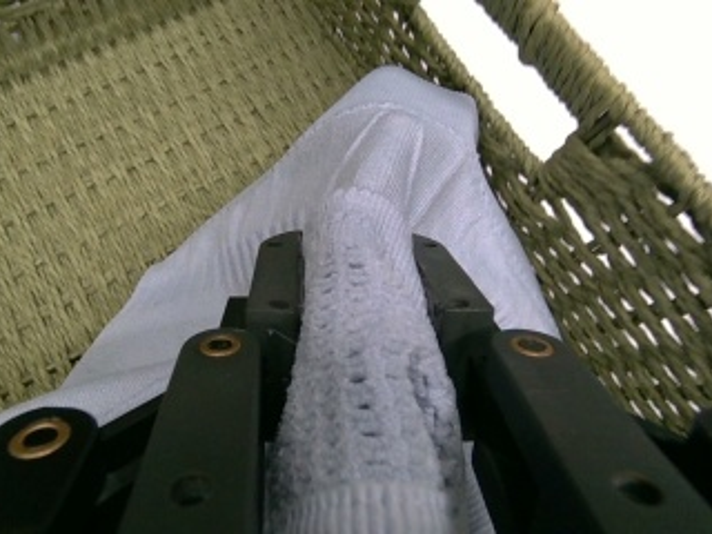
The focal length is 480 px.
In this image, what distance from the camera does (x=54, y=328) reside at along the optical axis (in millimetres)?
206

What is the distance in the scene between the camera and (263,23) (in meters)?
0.267

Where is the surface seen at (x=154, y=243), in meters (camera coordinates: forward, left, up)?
(0.224, 0.096, 0.011)

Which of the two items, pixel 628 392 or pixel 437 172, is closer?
pixel 437 172

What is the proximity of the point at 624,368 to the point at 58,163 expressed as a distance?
27.0cm

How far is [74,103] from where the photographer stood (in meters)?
0.239

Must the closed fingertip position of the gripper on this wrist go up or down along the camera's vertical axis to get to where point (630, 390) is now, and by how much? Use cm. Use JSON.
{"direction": "down", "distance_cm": 4.1}

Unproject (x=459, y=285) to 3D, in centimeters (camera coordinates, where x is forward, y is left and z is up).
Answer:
(9.4, -1.9, -0.4)

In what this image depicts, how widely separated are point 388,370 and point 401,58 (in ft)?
0.605

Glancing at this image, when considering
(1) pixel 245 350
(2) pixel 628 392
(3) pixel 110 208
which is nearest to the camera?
(1) pixel 245 350

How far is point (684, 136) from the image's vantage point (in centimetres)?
27.7

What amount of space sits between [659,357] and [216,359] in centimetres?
16.5

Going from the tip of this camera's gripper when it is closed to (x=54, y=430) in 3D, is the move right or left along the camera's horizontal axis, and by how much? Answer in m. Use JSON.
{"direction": "left", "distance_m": 0.039}

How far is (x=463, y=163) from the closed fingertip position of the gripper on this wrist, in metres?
0.084

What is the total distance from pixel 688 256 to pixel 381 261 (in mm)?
100

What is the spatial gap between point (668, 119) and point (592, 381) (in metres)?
0.268

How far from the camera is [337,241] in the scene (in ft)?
0.316

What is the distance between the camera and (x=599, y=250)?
17.5 centimetres

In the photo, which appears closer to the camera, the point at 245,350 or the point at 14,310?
the point at 245,350

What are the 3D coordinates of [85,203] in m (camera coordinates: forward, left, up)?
(0.224, 0.132, 0.031)

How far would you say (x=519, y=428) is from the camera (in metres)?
0.065

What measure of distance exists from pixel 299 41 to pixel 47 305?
0.189m

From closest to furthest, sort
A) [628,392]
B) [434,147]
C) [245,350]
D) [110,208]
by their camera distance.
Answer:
[245,350] → [434,147] → [628,392] → [110,208]

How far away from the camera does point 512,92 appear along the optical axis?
0.887 ft

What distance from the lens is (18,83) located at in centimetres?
23.8

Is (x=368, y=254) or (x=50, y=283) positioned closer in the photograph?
(x=368, y=254)

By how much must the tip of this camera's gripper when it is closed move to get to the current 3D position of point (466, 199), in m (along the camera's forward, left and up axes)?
(0.059, -0.039, 0.031)
